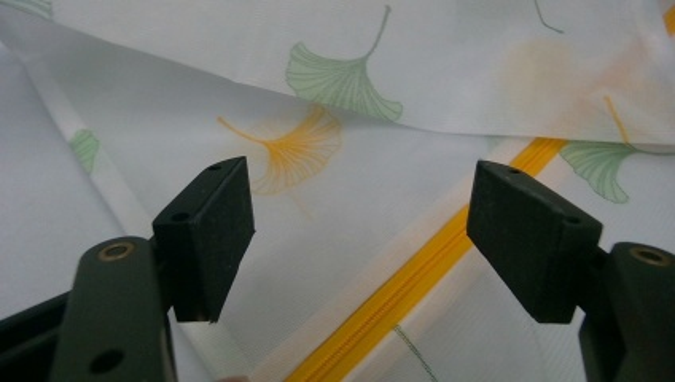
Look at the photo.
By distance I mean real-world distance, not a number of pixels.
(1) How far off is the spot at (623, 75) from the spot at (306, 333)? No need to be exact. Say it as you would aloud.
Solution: eighteen centimetres
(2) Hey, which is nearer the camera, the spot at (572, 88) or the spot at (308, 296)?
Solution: the spot at (308, 296)
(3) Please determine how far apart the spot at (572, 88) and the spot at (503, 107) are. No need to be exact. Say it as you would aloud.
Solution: three centimetres
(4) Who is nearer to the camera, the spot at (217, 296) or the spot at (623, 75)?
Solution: the spot at (217, 296)
